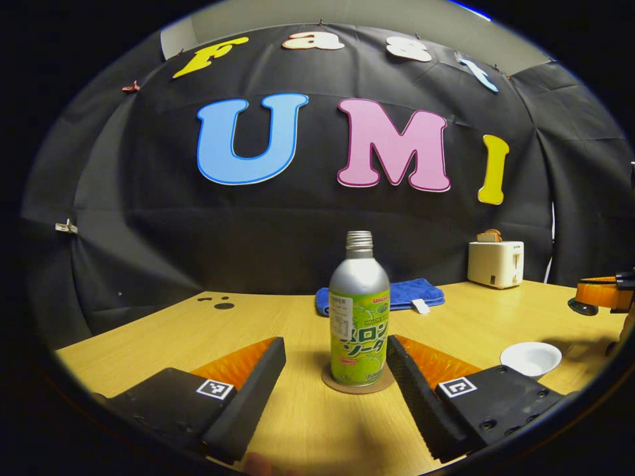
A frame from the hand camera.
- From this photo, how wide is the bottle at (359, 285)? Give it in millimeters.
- I'd estimate 49mm.
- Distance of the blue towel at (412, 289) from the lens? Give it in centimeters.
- About 46.2cm.
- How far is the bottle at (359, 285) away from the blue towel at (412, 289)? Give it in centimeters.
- Straight line: 35.9cm.
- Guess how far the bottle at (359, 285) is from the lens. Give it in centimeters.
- I'd say 15.6cm.
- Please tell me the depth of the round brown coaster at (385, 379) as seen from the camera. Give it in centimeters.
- About 17.0cm.
